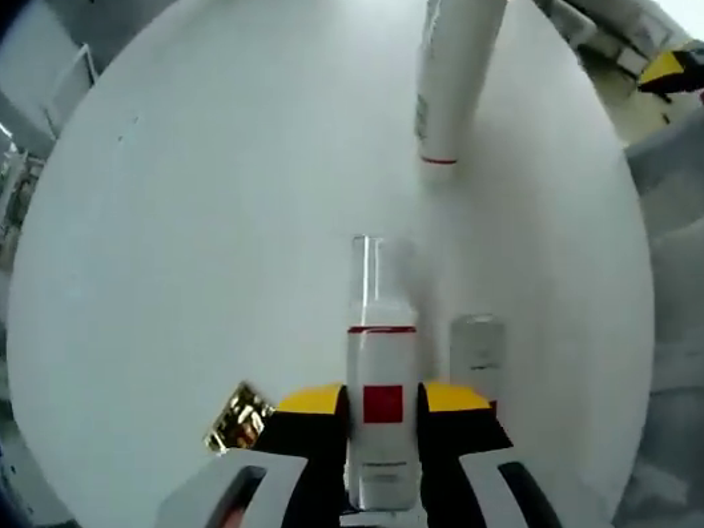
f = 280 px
Query: Estimate how far the spot at (294, 398) lies from the spot at (253, 349) in the physical scene. (in millimeters) Leave out the unit.
Result: 89
Query: I want to know how far the spot at (494, 224) is from the spot at (546, 64). (in millimeters) Leave out the unit.
Result: 249
Query: What's the range from the camera to the spot at (493, 357) in millimeters? Leave out the unit.
Result: 124
Query: Estimate depth: the spot at (405, 100). (in millimeters) Leave out the unit.
Result: 206
Query: How far is the spot at (546, 64) from where the picture was taken in millimeters? Leave out the unit.
Result: 207
Query: how far is the spot at (405, 100) from the spot at (493, 357) in real life
(in millimeters) Leave out the unit.
Result: 204
Query: The spot at (253, 349) or the spot at (294, 398), farther from camera?
Result: spot at (253, 349)
